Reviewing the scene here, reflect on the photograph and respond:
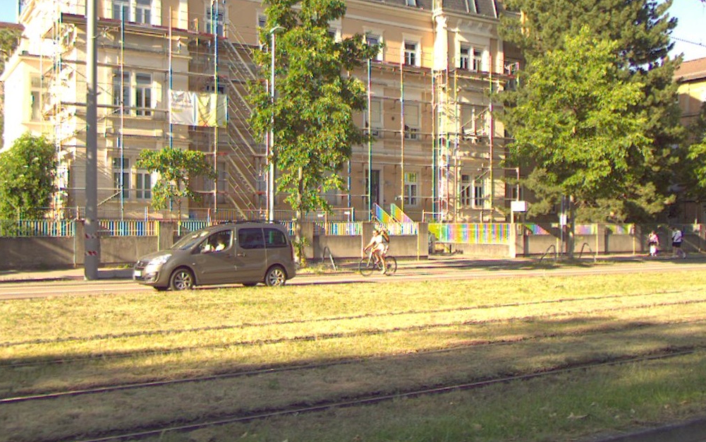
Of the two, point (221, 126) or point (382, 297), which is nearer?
point (382, 297)

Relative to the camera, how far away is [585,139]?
34.0 metres

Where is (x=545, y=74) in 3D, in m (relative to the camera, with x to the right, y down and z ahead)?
(9.02, -6.70, 34.77)

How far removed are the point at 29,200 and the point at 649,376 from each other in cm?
3004

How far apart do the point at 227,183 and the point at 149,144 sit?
5.43 metres

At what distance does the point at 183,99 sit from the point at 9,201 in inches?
399

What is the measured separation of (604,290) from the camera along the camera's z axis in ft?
57.2

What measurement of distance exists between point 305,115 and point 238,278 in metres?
10.3

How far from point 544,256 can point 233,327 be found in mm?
28316

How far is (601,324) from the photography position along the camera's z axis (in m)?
11.2

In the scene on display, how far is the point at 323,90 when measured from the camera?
23861 millimetres

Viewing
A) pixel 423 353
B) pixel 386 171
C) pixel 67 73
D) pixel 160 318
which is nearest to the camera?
pixel 423 353

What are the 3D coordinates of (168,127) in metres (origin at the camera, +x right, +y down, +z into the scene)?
(-9.88, -4.81, 36.12)

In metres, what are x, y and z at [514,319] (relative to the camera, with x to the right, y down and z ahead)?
(2.51, 1.49, 11.54)

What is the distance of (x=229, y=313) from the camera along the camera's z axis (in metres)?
11.9

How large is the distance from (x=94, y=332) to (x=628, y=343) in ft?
23.0

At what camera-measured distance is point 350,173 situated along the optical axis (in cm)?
4435

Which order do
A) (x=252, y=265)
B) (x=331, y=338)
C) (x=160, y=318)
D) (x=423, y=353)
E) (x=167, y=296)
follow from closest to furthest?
(x=423, y=353) → (x=331, y=338) → (x=160, y=318) → (x=167, y=296) → (x=252, y=265)

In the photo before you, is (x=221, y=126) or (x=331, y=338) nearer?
(x=331, y=338)

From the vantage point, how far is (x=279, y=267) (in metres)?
19.0

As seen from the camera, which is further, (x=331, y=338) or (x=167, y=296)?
(x=167, y=296)

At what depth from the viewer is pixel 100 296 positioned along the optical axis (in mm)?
14455

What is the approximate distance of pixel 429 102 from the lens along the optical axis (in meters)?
47.5
